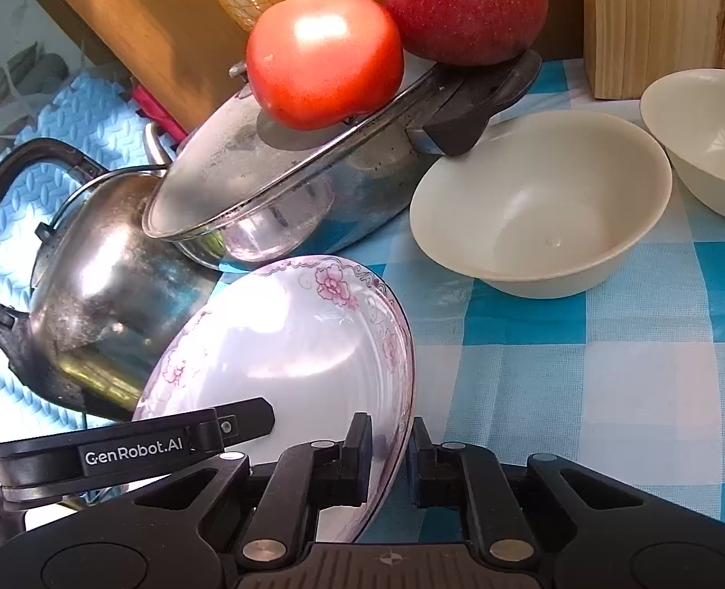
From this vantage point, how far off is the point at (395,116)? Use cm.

18.9cm

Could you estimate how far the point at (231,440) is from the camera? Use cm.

15.8cm

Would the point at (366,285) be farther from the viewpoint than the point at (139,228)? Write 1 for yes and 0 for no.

0

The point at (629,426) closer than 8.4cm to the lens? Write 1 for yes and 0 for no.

0

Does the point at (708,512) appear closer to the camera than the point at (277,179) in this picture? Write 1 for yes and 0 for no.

1

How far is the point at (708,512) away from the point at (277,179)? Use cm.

22.0cm

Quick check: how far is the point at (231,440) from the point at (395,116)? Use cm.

16.3cm

